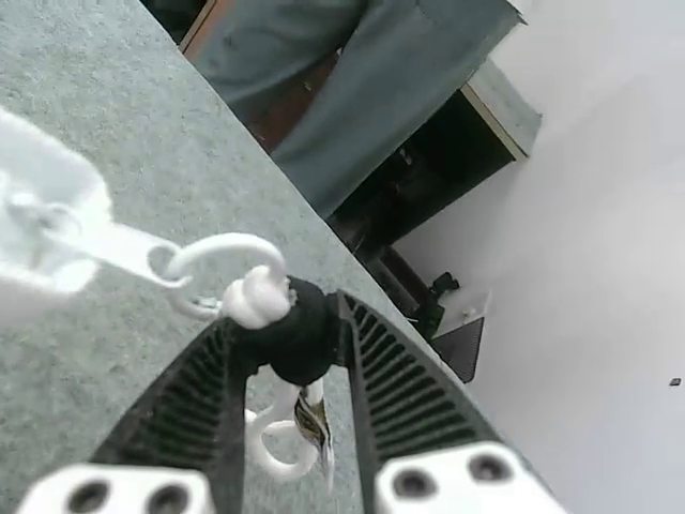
ok so the spot at pixel <278, 208> and the spot at pixel <619, 303>, which one is further away from the camera in this shot

the spot at pixel <619, 303>

What's the straight distance from the spot at pixel <571, 89> over to the spot at pixel <619, 303>? (Unit: centimetres) Roughly is fine.

84 cm

How far does the camera sit from the spot at pixel <604, 110>? (Unit: centimetres) Roughly is fine.

136 cm

